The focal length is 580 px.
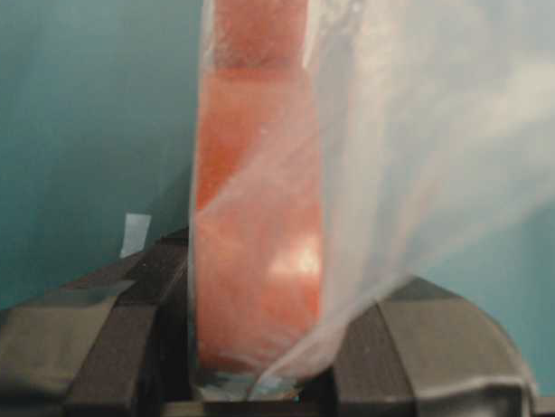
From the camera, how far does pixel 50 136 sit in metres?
0.155

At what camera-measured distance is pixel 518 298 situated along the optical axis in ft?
0.530

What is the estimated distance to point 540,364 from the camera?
0.513 feet

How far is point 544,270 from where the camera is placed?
0.543 ft
